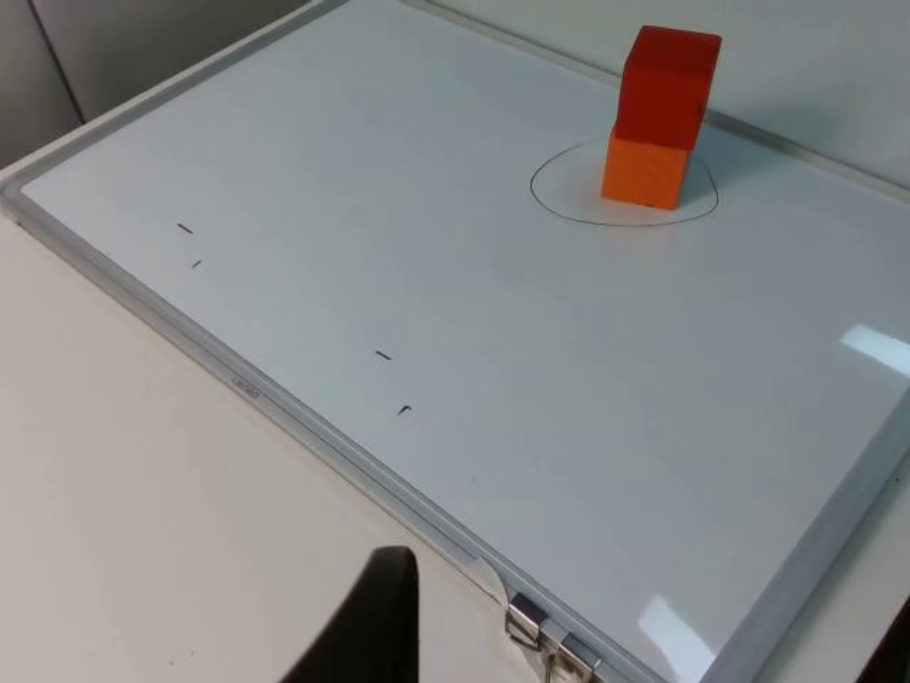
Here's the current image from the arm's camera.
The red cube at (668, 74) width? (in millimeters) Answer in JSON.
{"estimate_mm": 50}
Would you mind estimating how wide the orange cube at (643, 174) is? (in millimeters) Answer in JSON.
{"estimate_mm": 49}
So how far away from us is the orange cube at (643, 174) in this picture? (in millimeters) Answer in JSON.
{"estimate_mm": 562}
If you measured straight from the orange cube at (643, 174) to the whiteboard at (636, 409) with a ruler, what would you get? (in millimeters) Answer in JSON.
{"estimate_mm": 171}
